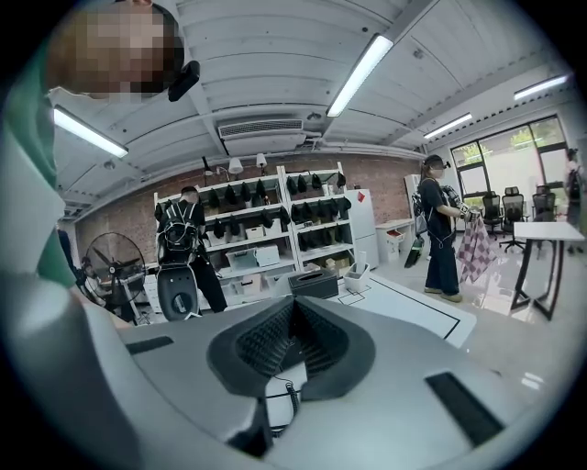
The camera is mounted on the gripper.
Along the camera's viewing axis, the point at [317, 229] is 2.17 meters out.
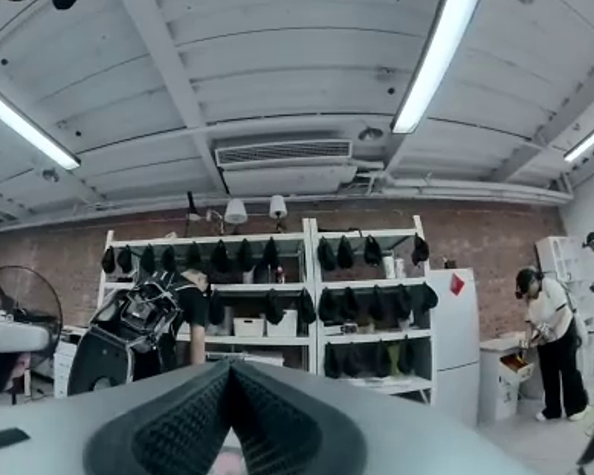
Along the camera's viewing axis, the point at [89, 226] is 2.63 meters out.
